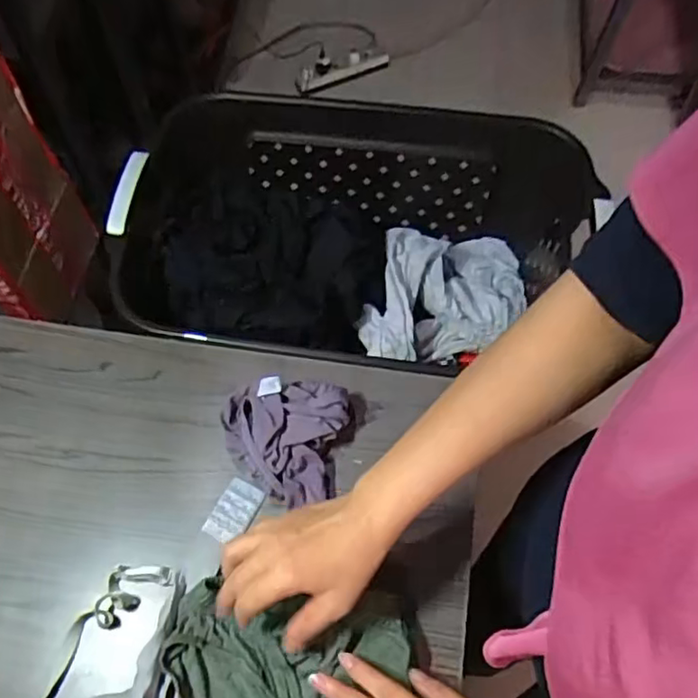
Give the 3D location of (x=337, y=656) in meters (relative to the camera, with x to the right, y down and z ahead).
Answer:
(-0.010, 0.252, 0.466)

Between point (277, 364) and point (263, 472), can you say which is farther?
point (277, 364)

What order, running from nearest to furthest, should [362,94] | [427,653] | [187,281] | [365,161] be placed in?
[427,653] < [187,281] < [365,161] < [362,94]

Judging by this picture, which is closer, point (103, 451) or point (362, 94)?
point (103, 451)

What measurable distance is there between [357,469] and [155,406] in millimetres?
219

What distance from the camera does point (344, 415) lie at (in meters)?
0.579

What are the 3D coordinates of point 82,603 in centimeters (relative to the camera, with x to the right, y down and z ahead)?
(-24.6, 23.4, 50.8)

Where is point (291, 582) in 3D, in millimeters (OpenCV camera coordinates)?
(-42, 170, 418)

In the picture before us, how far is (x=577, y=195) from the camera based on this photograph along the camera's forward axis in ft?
2.983

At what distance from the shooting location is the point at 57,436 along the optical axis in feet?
1.939

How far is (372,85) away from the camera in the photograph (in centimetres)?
221.7

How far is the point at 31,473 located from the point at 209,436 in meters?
0.184

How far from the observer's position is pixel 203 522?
553 mm

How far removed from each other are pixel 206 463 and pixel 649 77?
6.570 ft

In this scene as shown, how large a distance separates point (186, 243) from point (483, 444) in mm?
514

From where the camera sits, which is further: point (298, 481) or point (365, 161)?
point (365, 161)

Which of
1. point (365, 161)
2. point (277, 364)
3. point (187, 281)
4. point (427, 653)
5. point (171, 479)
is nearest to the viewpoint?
point (427, 653)

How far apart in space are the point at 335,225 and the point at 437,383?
279 millimetres

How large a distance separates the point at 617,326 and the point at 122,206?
0.572 meters

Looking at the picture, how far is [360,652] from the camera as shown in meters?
0.476

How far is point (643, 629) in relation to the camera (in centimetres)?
27.1

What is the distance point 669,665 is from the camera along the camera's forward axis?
0.254 m

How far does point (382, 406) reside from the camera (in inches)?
24.63
